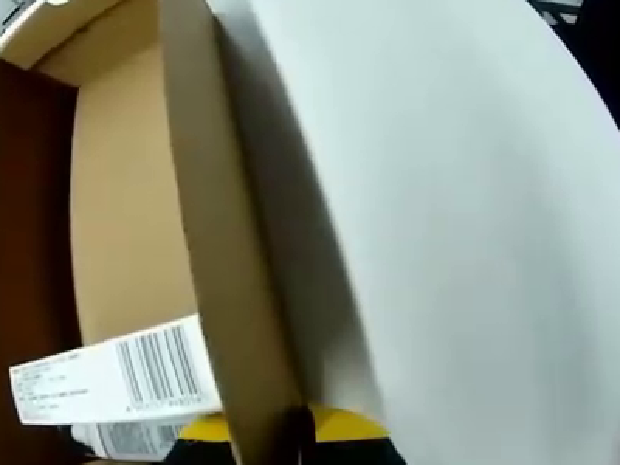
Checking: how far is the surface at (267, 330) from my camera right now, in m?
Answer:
Estimated at 0.110 meters.
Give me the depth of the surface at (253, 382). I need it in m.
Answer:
I'd estimate 0.081 meters.
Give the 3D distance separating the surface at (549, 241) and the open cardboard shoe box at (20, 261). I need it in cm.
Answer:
Around 29.5 centimeters.
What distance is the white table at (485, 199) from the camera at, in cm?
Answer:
It's about 14.4 centimeters away.
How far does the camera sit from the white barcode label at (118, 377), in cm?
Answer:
I'd estimate 8.2 centimeters.
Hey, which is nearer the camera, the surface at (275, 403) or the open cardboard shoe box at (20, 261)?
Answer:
Going with the surface at (275, 403).
